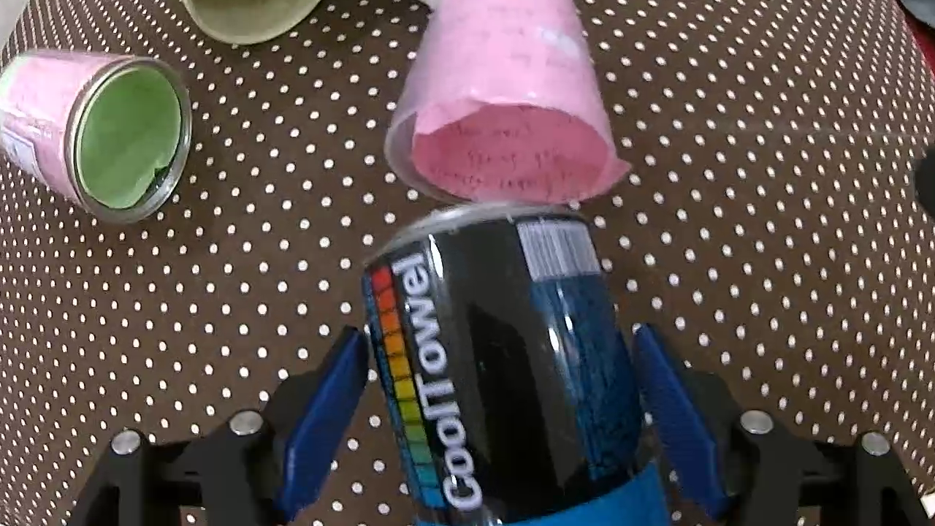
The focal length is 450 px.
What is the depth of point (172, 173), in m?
0.165
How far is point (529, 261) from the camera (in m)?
0.093
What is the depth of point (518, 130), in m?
0.124
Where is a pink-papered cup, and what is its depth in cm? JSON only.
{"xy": [506, 93], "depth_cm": 11.4}
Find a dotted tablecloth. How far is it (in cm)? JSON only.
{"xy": [751, 166], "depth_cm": 17.8}
